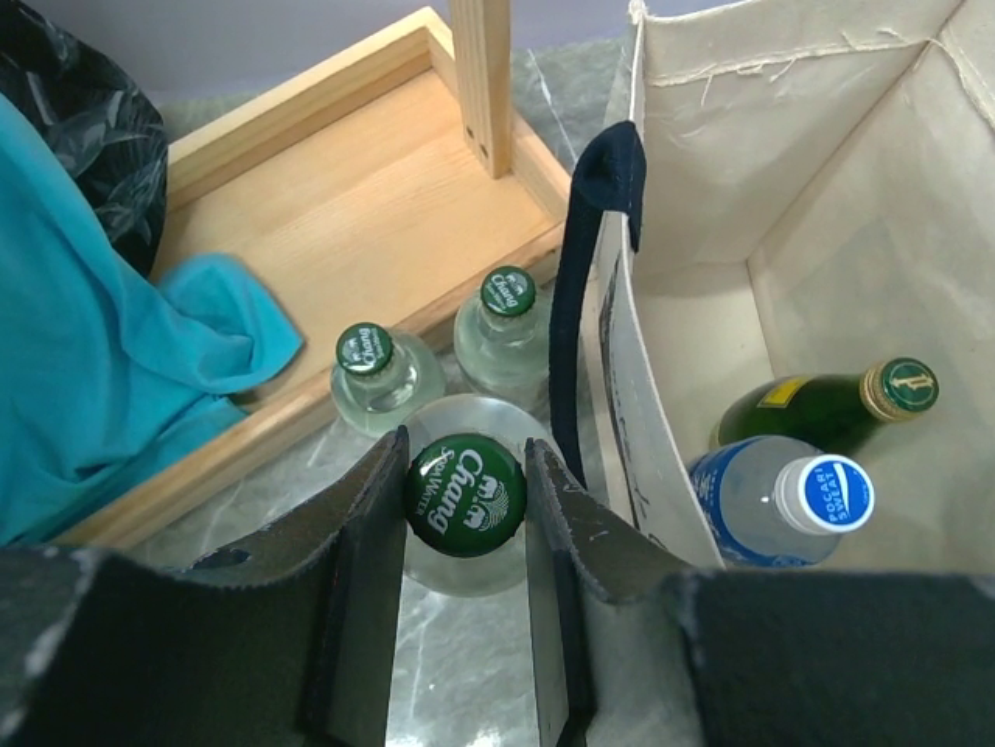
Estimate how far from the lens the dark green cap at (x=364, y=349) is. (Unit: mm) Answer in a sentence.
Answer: Looking through the camera, the dark green cap at (x=364, y=349) is about 290mm away.
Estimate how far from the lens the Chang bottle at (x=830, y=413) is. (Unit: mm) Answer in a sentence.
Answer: Looking through the camera, the Chang bottle at (x=830, y=413) is about 305mm away.
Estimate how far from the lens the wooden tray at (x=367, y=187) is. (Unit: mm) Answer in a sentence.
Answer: Looking through the camera, the wooden tray at (x=367, y=187) is about 497mm away.
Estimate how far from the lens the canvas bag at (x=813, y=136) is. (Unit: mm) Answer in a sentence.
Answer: Looking through the camera, the canvas bag at (x=813, y=136) is about 302mm away.
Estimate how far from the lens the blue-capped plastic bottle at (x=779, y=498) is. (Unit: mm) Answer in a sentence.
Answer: Looking through the camera, the blue-capped plastic bottle at (x=779, y=498) is about 243mm away.
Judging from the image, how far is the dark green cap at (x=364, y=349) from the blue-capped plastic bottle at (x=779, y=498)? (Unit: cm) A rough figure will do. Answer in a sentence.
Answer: The distance of the dark green cap at (x=364, y=349) from the blue-capped plastic bottle at (x=779, y=498) is about 19cm.
